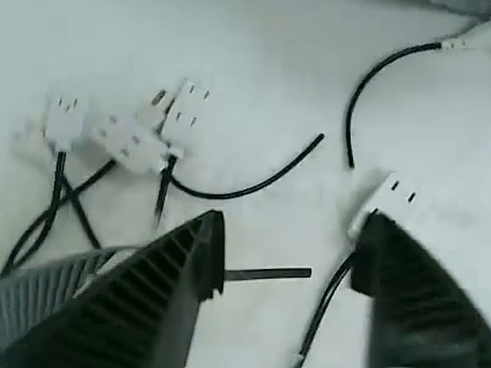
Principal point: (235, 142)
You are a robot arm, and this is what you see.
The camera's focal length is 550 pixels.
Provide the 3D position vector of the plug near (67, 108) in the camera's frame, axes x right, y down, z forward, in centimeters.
-13.3, -2.8, 43.6

